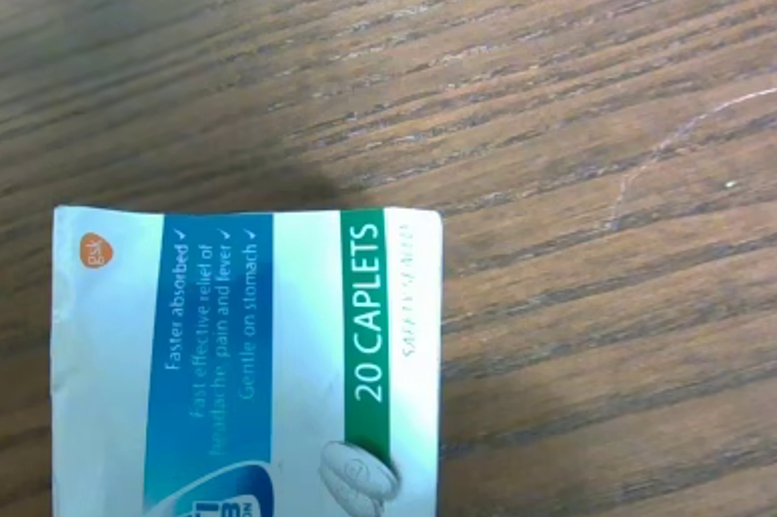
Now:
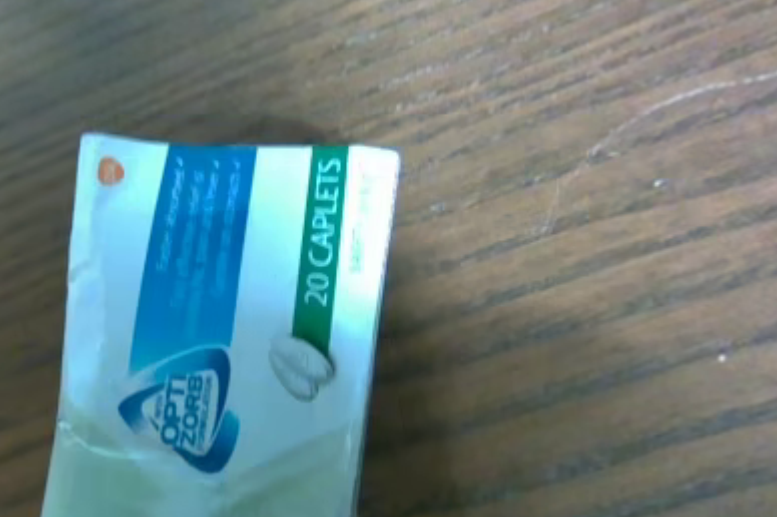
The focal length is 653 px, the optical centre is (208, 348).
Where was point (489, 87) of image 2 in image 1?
[549, 71]
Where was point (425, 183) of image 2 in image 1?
[478, 169]
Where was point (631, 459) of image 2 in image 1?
[705, 483]
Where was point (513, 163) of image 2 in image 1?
[575, 153]
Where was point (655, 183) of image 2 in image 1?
[728, 184]
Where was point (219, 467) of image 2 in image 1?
moved
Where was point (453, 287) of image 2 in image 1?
[508, 284]
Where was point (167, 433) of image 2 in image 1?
moved
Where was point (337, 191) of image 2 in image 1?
moved
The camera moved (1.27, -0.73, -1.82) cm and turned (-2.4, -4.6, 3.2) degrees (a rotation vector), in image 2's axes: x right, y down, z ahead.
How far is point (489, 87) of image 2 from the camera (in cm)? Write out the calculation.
In image 1: (549, 71)
Lens distortion: small
With the camera's turn undone = (549, 71) rotated by (2.4, 4.6, -3.2) degrees = (608, 3)
Shift in x = 608 - 489 = 119 px
Pixels from centre = 608 - 208 = 400 px
Depth = (focal length · move right - pixels from centre · move ahead) / shift = (653 · 1.27 - 400 · (-1.82)) / 119 = (829.31 - (-728)) / 119 = 1557.31 / 119 = 13.1 cm
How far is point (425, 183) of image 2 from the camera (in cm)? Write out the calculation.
In image 1: (478, 169)
Lens distortion: small
With the camera's turn undone = (478, 169) rotated by (2.4, 4.6, -3.2) degrees = (534, 115)
Shift in x = 534 - 425 = 109 px
Pixels from centre = 534 - 208 = 326 px
Depth = (focal length · move right - pixels from centre · move ahead) / shift = (653 · 1.27 - 326 · (-1.82)) / 109 = (829.31 - (-593.32)) / 109 = 1422.63 / 109 = 13.1 cm
